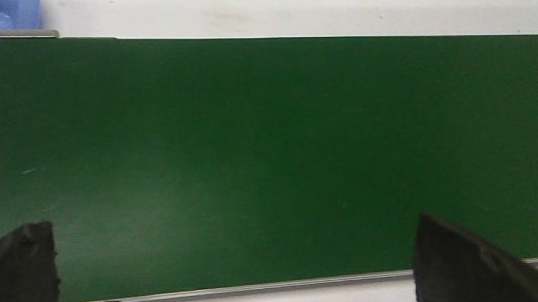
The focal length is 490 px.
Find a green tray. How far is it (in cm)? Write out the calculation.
Pixel: (201, 164)
Opposite edges: (233, 40), (234, 285)
Size in the image = √((234 − 233)² + (285 − 40)²) = 245 px
Real size ≈ 14.6 cm
Distance = focal length × real size ÷ size in the image = 490 × 14.6 ÷ 245 = 29.2 cm
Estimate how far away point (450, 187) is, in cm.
29.2
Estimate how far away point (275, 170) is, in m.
0.28
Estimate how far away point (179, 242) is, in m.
0.26
